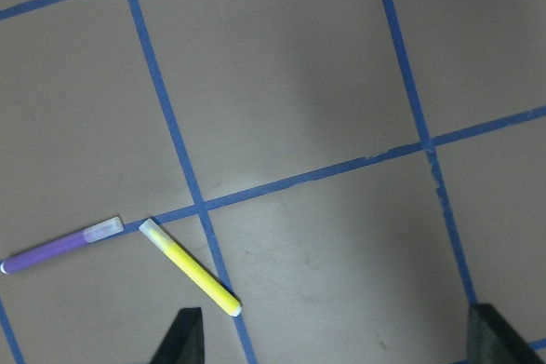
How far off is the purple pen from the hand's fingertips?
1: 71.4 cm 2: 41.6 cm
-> 2: 41.6 cm
